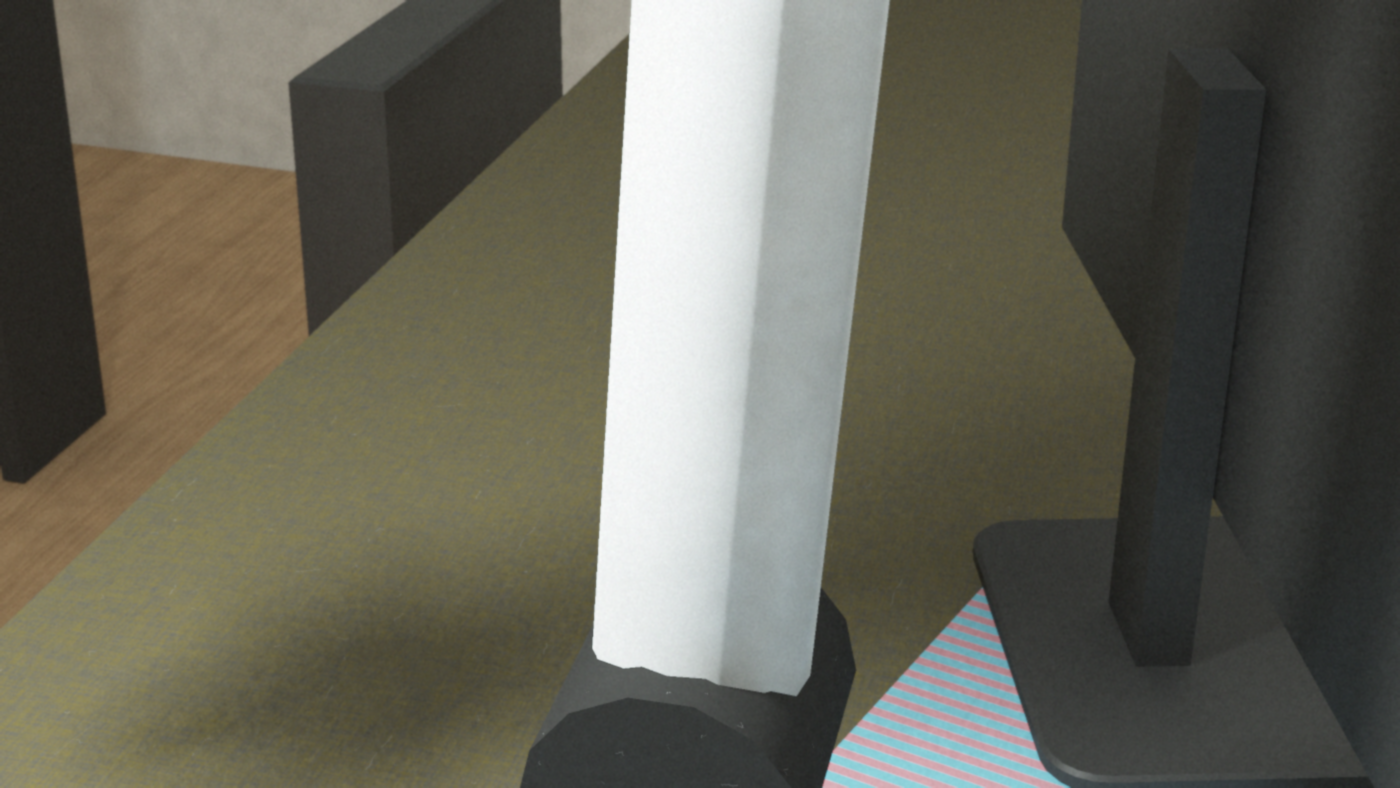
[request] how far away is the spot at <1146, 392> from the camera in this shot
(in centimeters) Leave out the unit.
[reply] 93
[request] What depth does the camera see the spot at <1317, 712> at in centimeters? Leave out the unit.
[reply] 92
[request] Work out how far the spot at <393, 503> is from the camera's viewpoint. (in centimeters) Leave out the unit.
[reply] 110
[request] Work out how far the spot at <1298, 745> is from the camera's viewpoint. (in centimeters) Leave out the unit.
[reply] 90
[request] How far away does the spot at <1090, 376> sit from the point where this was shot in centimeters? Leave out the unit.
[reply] 125
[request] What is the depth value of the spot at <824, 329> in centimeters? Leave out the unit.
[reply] 60
